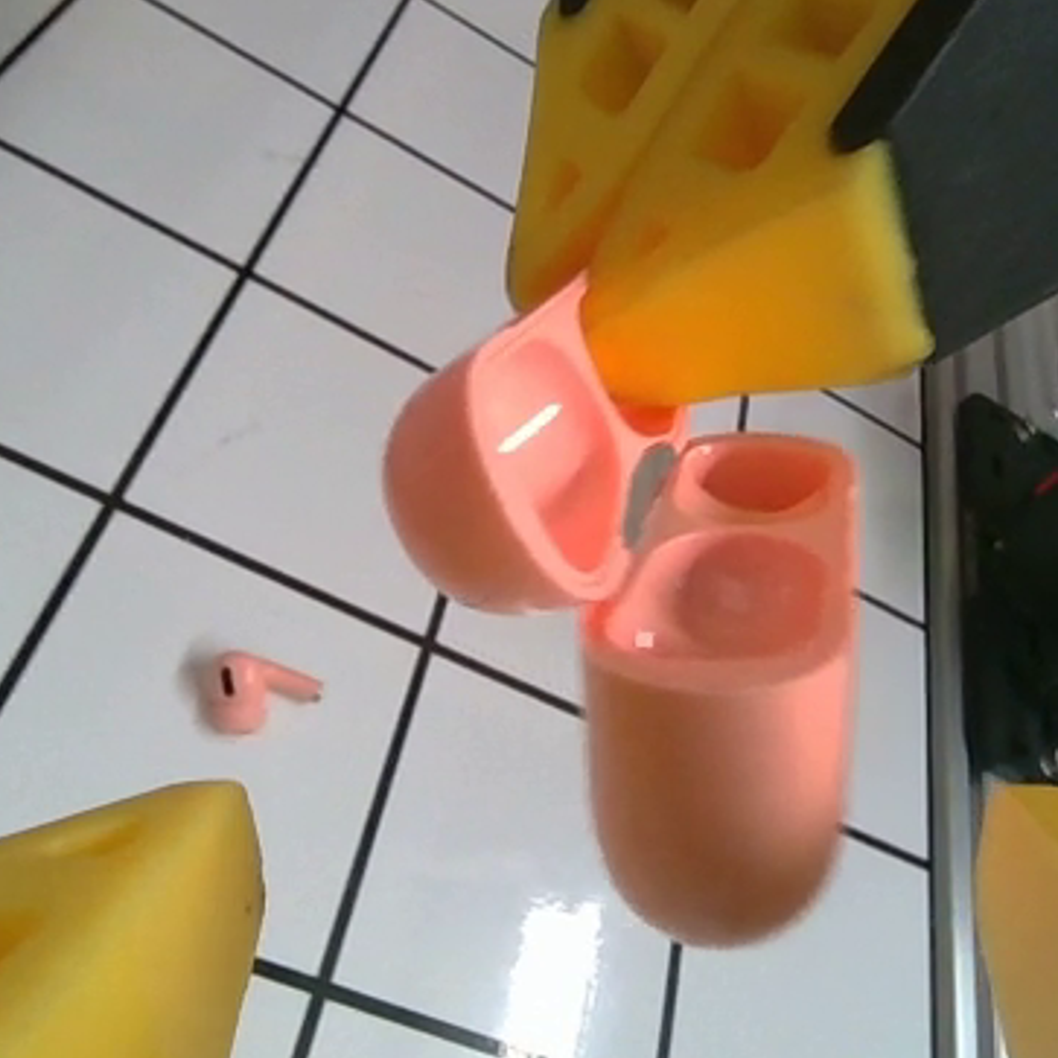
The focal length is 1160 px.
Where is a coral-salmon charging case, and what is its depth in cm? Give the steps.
Location: (721, 616)
Edge pixels: (515, 324), (838, 841)
Size in pixels = √((838 - 515)² + (841 - 324)²) = 610 px
Real size ≈ 4.9 cm
Distance = focal length · real size / size in pixels = 1160 · 4.9 / 610 = 9.3 cm
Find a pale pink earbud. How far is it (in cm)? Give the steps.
Location: (237, 683)
Edge pixels: (244, 733), (271, 662)
Size in pixels = √((271 - 244)² + (733 - 662)²) = 76 px
Real size ≈ 2.0 cm
Distance = focal length · real size / size in pixels = 1160 · 2.0 / 76 = 30.5 cm
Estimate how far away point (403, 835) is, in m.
0.315
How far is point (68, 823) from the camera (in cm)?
8.0
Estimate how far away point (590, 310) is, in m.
0.119
